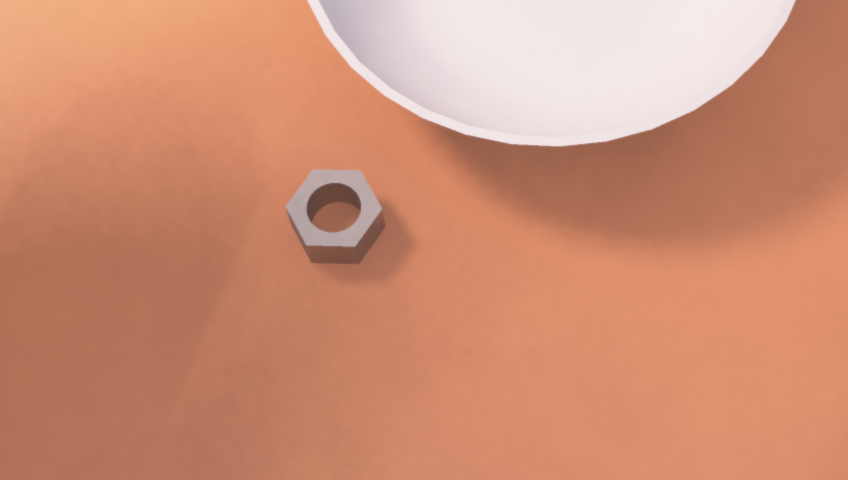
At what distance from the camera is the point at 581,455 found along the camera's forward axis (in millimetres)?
524

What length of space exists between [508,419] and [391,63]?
0.384ft

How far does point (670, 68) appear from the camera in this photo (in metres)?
0.563

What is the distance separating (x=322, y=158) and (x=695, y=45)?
0.403 ft

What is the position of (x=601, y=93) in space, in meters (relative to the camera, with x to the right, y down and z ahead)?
(0.056, -0.046, 0.565)

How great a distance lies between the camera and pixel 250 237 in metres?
0.559

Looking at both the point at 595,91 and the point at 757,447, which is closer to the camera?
the point at 757,447

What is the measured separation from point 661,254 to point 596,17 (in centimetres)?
8.4

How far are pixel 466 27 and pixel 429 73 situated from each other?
26mm

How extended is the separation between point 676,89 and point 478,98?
62mm

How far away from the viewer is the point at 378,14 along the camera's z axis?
1.880 ft

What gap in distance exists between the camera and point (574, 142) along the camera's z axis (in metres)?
0.523

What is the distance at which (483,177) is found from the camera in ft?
1.847

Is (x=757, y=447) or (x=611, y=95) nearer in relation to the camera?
(x=757, y=447)

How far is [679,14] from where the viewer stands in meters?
0.578

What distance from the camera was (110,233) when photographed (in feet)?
1.844

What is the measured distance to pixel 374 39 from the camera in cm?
56.3

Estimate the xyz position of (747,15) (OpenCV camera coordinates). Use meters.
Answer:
(0.100, -0.070, 0.556)

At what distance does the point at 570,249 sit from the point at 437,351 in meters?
0.052

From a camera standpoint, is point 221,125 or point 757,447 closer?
point 757,447

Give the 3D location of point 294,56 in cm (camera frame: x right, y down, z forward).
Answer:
(-4.2, -6.0, 58.5)
